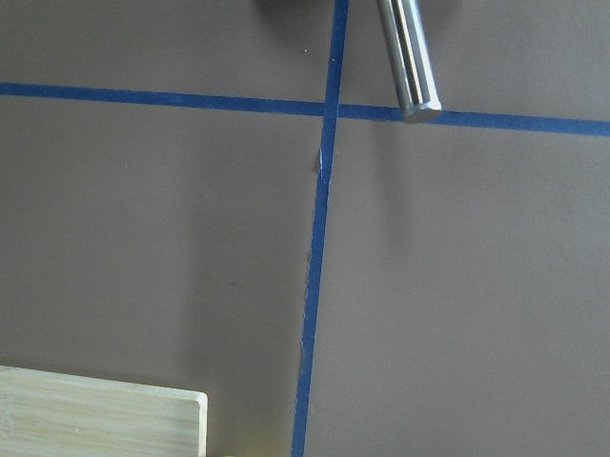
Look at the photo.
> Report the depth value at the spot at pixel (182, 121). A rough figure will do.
~0.34 metres
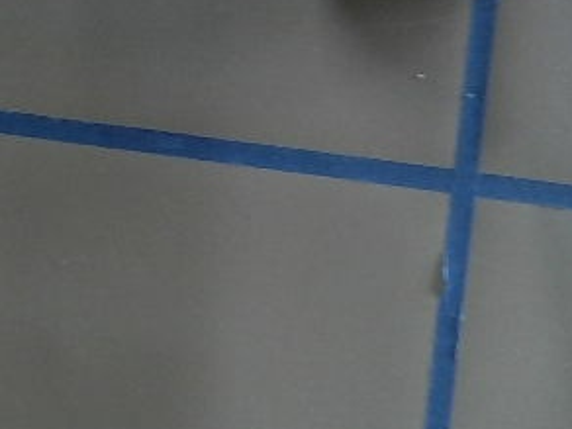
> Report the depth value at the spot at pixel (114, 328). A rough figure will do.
~0.37 metres
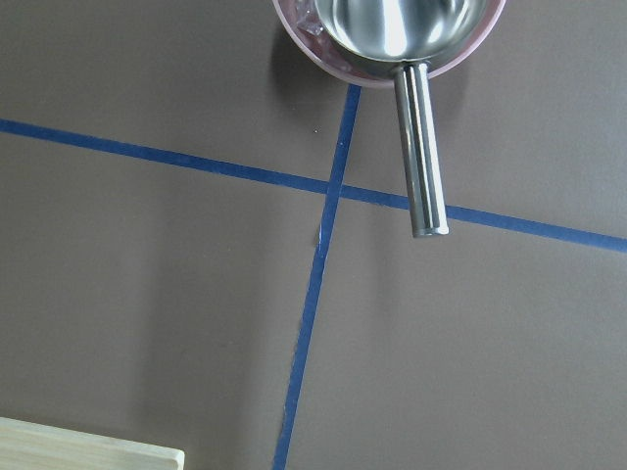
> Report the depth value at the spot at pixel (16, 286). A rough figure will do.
~0.36 metres
